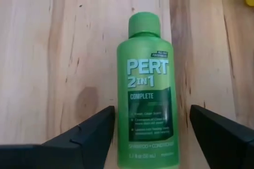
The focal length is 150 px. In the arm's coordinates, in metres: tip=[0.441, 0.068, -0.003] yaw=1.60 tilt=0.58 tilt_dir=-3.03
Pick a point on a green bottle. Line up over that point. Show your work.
Green bottle: at (147, 94)
Spot straight below the gripper: (155, 110)
Error right in the image ≈ -0.006 m
Error up in the image ≈ 0.007 m
Image right, in the arm's axes = (cos(yaw), sin(yaw)) = (cos(1.60), sin(1.60)) = (-0.029, 1.000)
Image up, in the arm's axes = (-sin(yaw), cos(yaw)) = (-1.000, -0.029)
Move = error right × image right + error up × image up = -0.006 × (-0.029, 1.000) + 0.007 × (-1.000, -0.029) = (-0.007, -0.006) m
Target = tip + move = (0.441, 0.068) + (-0.007, -0.006) = (0.434, 0.062) m
Length of the move = √((-0.007)² + (-0.006)²) = 0.009 m
Lined up before moving (within 0.02 m)? 0.009 < 0.02, so yes
